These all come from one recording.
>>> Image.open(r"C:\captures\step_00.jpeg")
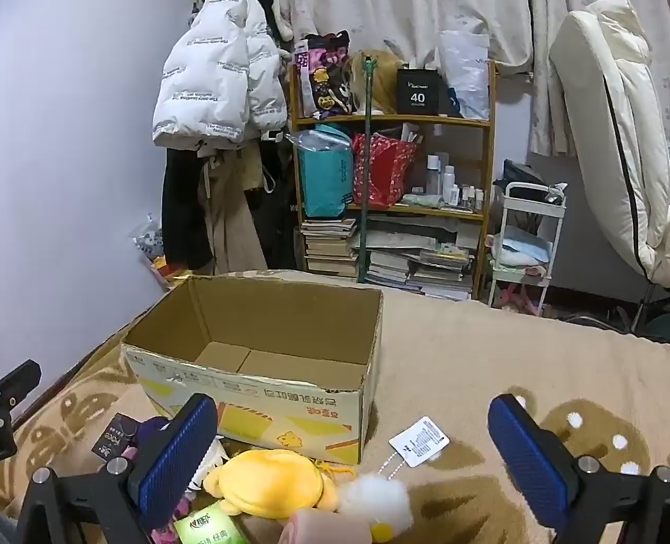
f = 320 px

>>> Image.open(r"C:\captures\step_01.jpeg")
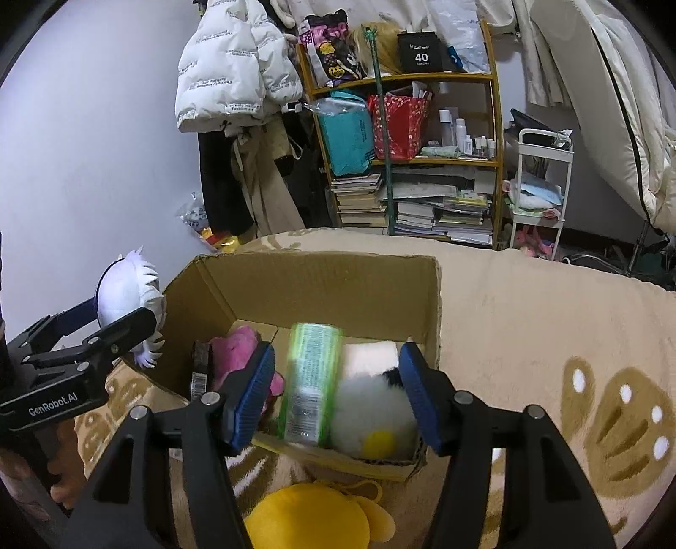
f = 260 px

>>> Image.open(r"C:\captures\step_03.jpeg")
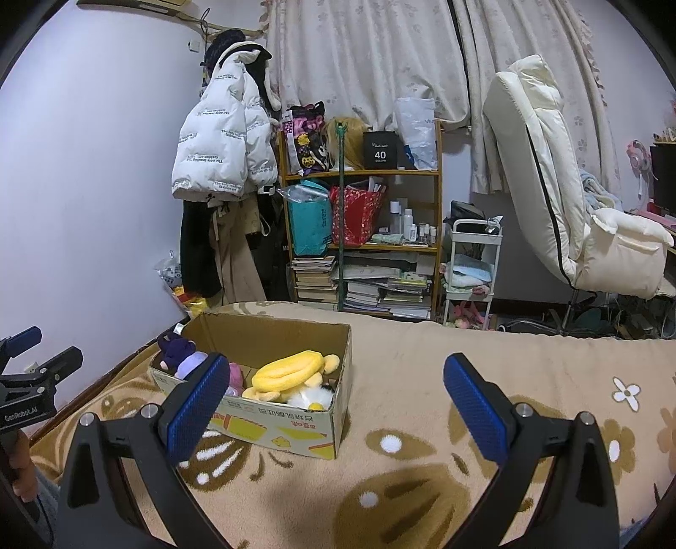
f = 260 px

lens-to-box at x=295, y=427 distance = 238 millimeters
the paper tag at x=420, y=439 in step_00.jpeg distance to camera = 284 millimeters
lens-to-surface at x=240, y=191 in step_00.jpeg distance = 1153 millimeters
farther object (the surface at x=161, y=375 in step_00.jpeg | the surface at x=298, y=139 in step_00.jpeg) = the surface at x=298, y=139 in step_00.jpeg
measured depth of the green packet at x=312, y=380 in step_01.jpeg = 141 millimeters
